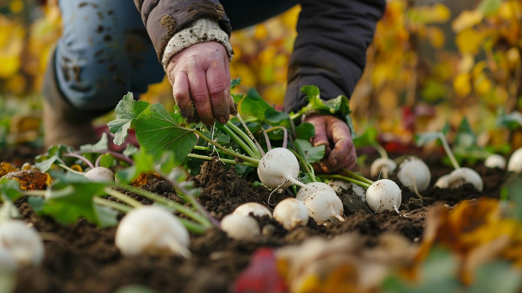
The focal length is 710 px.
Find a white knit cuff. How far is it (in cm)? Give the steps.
Pixel: (195, 37)
Endpoints: (165, 47), (224, 31)
Size in the image = √((224 - 165)² + (47 - 31)²) = 61 px
Real size ≈ 7.8 cm
Depth = focal length · real size / size in the image = 710 · 7.8 / 61 = 90.8 cm
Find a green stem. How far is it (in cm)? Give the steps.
Pixel: (168, 204)
Endpoints: (118, 185), (211, 225)
Size in the image = √((211 - 118)² + (225 - 185)²) = 101 px
Real size ≈ 10.7 cm
Depth = focal length · real size / size in the image = 710 · 10.7 / 101 = 75.2 cm
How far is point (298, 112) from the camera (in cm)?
111.9
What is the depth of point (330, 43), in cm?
116.6
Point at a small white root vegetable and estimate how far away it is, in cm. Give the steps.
Pixel: (152, 233)
Endpoints: (116, 229), (189, 237)
Size in the image = √((189 - 116)² + (237 - 229)²) = 73 px
Real size ≈ 6.9 cm
Depth = focal length · real size / size in the image = 710 · 6.9 / 73 = 67.1 cm
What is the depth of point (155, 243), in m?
0.668
